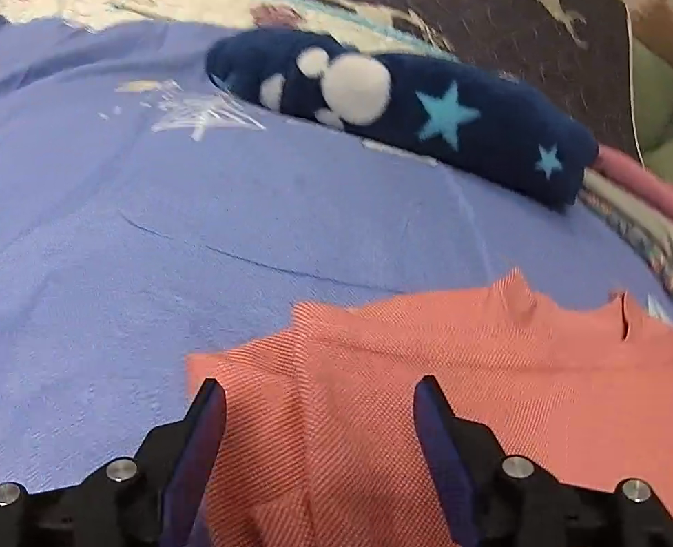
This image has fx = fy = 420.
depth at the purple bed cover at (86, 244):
7.4 inches.
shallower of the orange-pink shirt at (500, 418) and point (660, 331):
The orange-pink shirt at (500, 418).
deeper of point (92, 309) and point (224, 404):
Point (92, 309).
